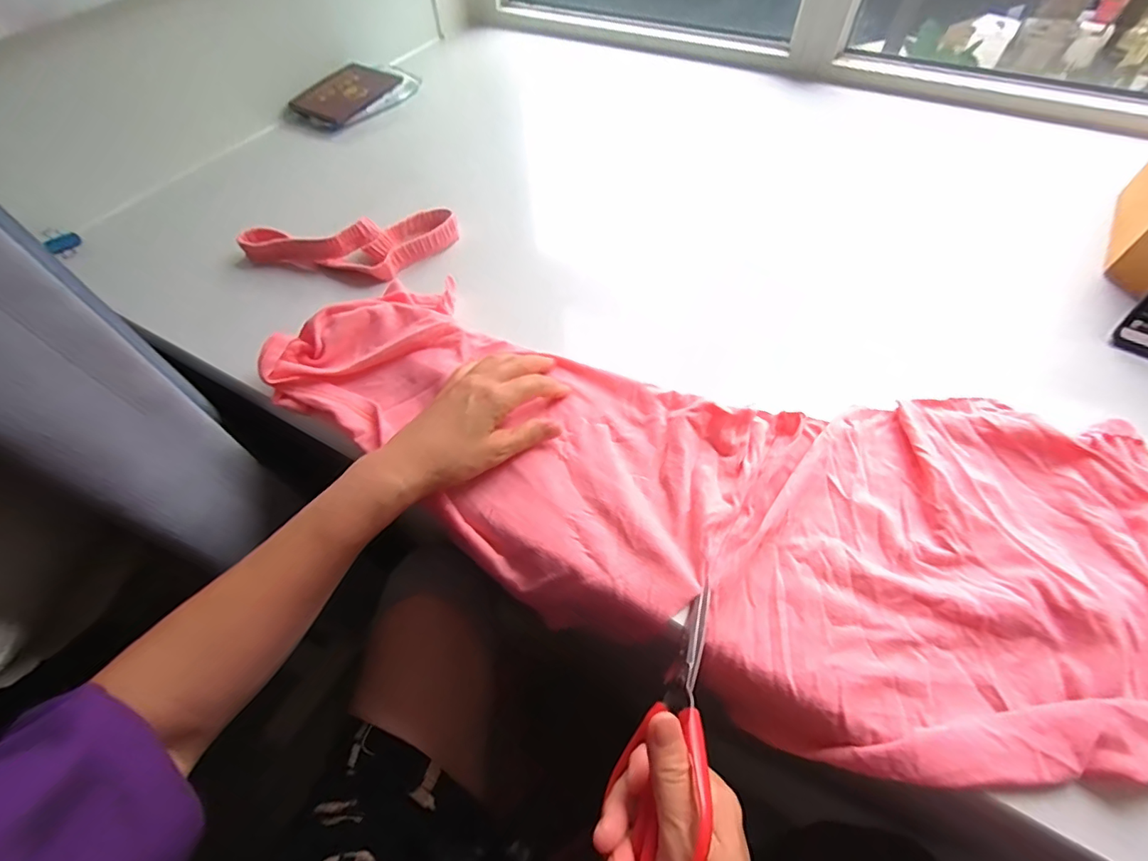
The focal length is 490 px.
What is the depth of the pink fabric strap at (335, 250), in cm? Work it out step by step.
Opposite edges: (247, 259), (458, 236)
Physical size ~ 23.3 cm
Apparent size = sqrt((458 - 247)**2 + (259 - 236)**2) = 212 px
Distance = focal length * physical size / apparent size = 490 * 23.3 / 212 = 53.9 cm
